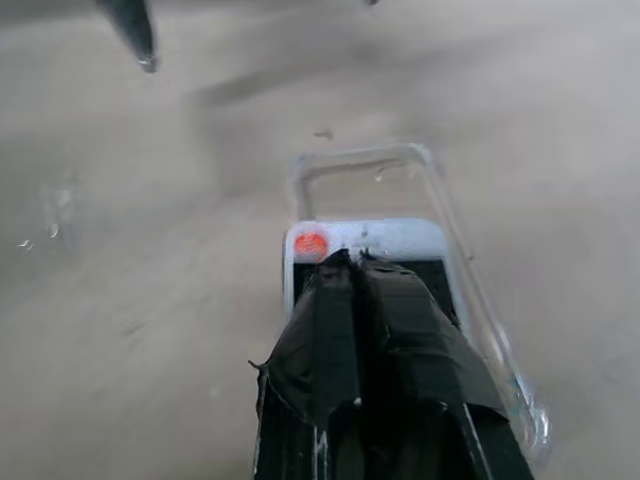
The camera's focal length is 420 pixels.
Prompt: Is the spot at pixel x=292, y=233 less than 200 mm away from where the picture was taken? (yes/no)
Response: Yes

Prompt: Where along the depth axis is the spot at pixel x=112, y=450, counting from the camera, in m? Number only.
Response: 0.112

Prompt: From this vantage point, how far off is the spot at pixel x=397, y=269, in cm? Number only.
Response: 8.8

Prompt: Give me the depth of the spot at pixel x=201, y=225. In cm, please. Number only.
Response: 15.6

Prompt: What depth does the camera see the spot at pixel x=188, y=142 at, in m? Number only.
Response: 0.176

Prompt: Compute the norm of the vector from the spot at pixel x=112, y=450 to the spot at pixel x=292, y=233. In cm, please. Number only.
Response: 7.8

